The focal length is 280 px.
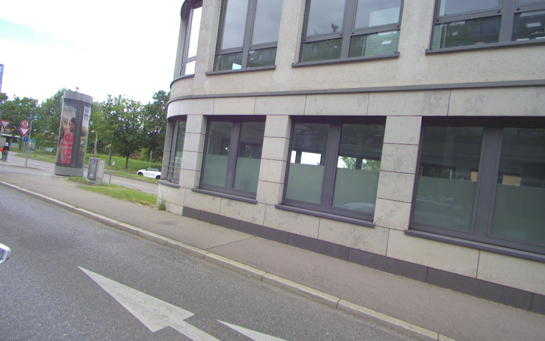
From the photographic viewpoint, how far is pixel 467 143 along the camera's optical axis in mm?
7419

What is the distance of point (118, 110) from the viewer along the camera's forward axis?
1509 inches

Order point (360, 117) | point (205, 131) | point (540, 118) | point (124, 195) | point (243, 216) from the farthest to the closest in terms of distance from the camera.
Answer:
point (124, 195), point (205, 131), point (243, 216), point (360, 117), point (540, 118)

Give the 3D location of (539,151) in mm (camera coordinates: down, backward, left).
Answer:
(-633, -6901, -6556)

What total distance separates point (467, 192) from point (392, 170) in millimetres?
1219

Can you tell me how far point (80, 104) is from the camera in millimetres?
16510

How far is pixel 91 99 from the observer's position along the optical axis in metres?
17.1

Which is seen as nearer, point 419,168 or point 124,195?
point 419,168

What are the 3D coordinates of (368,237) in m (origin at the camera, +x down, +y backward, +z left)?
(1.08, -5.29, -1.79)

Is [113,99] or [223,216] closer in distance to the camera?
[223,216]

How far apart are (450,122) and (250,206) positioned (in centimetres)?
438

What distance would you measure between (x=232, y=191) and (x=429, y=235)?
452cm

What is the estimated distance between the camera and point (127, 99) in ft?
131

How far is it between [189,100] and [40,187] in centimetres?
659

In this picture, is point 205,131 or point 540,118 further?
point 205,131

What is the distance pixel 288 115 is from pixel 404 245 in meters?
3.50

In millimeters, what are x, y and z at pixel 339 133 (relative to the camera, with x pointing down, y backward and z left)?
(-900, -5918, -1377)

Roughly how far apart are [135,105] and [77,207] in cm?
3886

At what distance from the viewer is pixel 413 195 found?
500 cm

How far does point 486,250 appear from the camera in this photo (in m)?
4.36

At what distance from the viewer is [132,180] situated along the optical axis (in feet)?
93.2

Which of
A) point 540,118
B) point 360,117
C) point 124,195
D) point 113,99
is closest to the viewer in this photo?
point 540,118

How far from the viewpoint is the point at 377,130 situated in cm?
738
